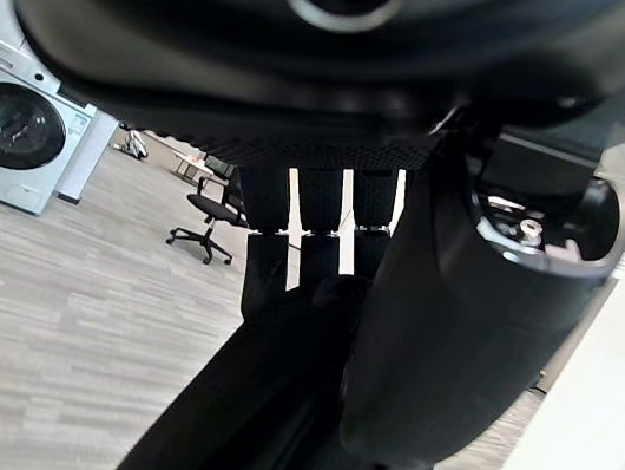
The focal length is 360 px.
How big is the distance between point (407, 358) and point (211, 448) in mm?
60

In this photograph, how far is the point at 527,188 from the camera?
64 millimetres

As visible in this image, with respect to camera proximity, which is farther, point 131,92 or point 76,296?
point 76,296

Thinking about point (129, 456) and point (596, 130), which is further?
point (129, 456)

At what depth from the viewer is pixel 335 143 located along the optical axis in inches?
3.02

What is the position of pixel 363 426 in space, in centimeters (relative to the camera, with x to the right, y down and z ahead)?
(1.3, 4.9, 9.1)

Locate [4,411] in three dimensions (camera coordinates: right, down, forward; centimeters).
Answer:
(-77.0, 44.3, 96.6)

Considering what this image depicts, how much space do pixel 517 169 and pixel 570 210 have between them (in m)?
0.014

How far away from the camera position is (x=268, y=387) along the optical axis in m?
0.105

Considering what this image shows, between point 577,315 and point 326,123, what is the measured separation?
2.34 inches

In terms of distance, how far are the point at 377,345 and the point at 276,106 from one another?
0.056 meters

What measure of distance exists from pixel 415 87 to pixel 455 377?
0.057m

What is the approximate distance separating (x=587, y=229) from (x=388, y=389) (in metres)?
0.054

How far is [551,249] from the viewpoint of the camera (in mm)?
60

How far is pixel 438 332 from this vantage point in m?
0.069

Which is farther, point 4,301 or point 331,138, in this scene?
point 4,301

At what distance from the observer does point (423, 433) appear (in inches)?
3.29

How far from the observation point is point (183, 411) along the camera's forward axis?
0.104 m

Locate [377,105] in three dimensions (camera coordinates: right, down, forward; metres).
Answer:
(0.011, -0.022, 0.061)

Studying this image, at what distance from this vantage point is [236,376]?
107 mm

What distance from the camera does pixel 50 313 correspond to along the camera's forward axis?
1361 mm

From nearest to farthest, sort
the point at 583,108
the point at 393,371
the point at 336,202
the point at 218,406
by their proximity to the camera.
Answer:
the point at 583,108 → the point at 393,371 → the point at 218,406 → the point at 336,202

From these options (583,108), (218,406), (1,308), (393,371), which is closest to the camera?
(583,108)
